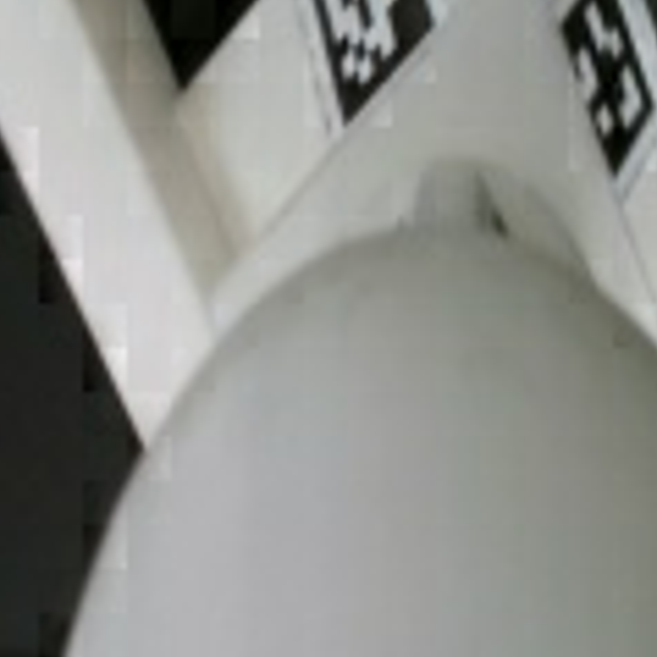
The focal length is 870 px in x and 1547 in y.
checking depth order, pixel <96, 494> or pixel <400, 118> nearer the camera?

Pixel <400, 118>.

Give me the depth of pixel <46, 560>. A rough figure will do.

~220mm.

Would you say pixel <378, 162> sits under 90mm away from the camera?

No.

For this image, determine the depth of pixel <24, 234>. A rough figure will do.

~203mm.

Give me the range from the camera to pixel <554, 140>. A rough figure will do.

~120mm.

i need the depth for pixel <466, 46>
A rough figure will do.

~120mm.

